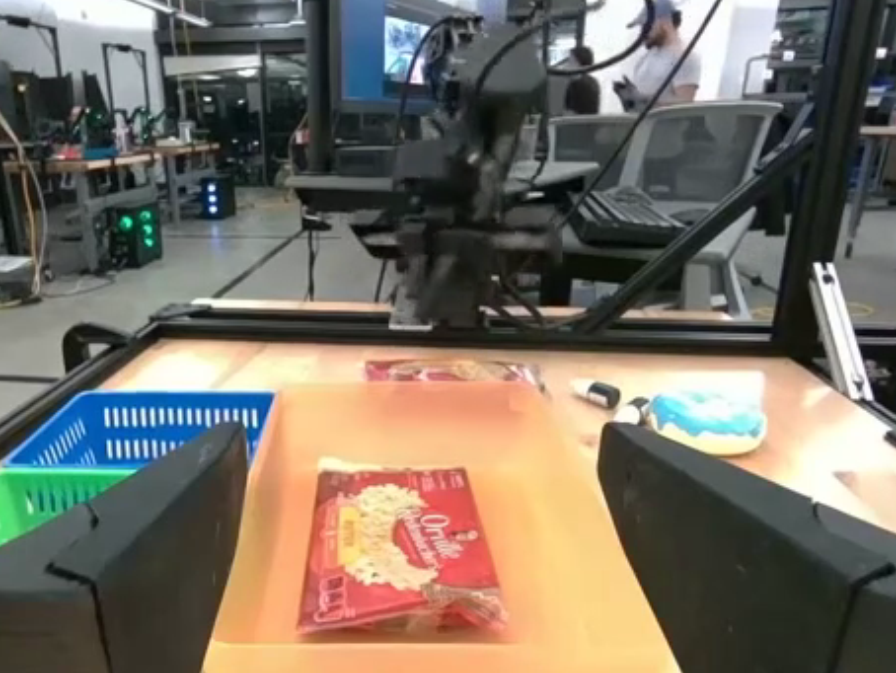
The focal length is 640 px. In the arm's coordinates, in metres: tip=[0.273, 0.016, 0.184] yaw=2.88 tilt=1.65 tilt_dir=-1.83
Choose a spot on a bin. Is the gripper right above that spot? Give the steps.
Bin: at (243, 606)
Where the gripper would land: below the picture
Offset right in the picture ≈ -0.076 m
Offset up in the picture ≈ 0.175 m
Picture right, in the arm's axes = (cos(yaw), sin(yaw)) = (cos(2.88), sin(2.88)) = (-0.966, 0.259)
Picture up, in the arm's axes = (-sin(yaw), cos(yaw)) = (-0.259, -0.966)
Move = offset right × picture right + offset up × picture up = -0.076 × (-0.966, 0.259) + 0.175 × (-0.259, -0.966) = (0.028, -0.189) m
New position = tip + move = (0.273, 0.016) + (0.028, -0.189) = (0.301, -0.173) m
Distance to move = √(0.028² + (-0.189)²) = 0.191 m
Lined up (within 0.02 m)? 0.191 ≥ 0.02, so no
